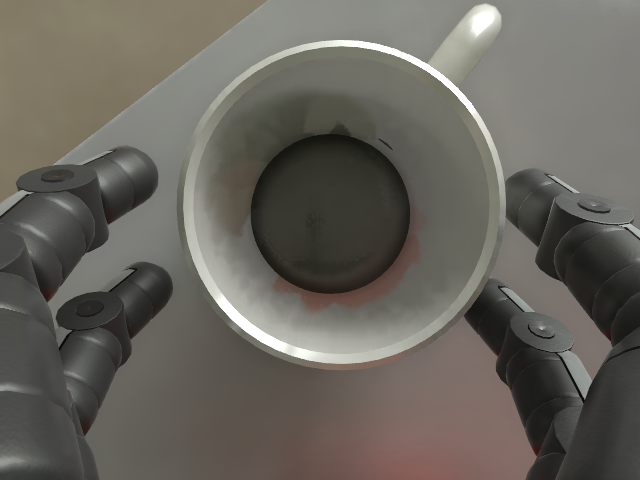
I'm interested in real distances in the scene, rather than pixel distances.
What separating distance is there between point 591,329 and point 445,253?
0.11 m

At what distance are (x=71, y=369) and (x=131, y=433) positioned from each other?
0.12m

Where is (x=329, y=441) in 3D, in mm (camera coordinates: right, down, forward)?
(4, 90, 209)

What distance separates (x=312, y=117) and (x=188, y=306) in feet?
0.33

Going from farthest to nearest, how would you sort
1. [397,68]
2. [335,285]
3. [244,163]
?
[335,285]
[244,163]
[397,68]

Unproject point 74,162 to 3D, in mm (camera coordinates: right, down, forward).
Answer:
(-107, -34, 204)

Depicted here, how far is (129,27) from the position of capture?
0.64 meters

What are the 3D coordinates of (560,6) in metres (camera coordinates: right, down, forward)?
(0.104, -0.101, 0.203)

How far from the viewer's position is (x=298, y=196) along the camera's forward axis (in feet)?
0.65

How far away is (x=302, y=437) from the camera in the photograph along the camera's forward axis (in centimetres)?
20.9

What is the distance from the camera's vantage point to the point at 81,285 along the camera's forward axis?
206 millimetres

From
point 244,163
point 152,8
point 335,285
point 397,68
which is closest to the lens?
point 397,68

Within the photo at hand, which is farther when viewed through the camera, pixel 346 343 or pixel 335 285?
pixel 335 285

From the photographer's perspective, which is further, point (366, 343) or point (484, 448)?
point (484, 448)

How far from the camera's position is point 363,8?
203mm

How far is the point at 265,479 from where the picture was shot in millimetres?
209

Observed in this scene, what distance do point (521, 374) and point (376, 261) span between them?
9.3 cm

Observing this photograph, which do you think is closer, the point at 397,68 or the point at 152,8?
the point at 397,68

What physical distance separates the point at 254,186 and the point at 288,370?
0.270 ft

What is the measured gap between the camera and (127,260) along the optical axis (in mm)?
205

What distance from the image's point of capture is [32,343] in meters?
0.06

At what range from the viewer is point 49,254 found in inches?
3.33

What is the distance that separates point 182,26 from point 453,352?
608 mm
